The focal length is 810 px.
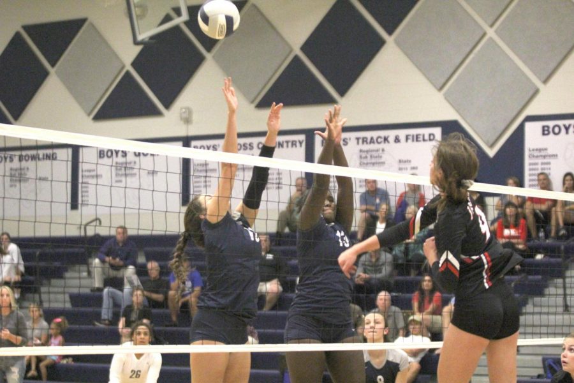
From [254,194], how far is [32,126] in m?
14.4

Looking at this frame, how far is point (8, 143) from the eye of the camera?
19.3m

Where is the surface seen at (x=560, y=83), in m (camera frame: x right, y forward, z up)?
(5.05, 14.93, 1.99)

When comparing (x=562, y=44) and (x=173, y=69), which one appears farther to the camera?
(x=173, y=69)

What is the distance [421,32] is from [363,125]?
2147 mm

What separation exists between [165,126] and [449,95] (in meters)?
6.31

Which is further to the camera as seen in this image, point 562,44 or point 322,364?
point 562,44

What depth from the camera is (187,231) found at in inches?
220

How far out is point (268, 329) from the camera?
12680 millimetres

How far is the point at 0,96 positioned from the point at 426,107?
1028cm

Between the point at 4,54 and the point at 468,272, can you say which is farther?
the point at 4,54

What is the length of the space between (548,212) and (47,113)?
11700 mm

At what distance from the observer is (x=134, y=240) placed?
1625 cm

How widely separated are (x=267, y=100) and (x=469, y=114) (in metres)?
4.23

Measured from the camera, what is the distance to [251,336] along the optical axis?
35.6 ft

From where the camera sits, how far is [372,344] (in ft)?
19.1

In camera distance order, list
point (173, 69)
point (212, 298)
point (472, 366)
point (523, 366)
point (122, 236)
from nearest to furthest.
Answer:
1. point (472, 366)
2. point (212, 298)
3. point (523, 366)
4. point (122, 236)
5. point (173, 69)

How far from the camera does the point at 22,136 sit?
5043 millimetres

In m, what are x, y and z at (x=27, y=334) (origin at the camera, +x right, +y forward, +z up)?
(-3.82, 11.91, -2.10)

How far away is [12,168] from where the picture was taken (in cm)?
1927

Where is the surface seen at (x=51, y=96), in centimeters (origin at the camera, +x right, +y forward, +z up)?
(-549, 1892, 223)

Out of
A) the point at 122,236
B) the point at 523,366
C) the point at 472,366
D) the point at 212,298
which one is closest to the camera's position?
the point at 472,366

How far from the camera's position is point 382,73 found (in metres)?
16.2
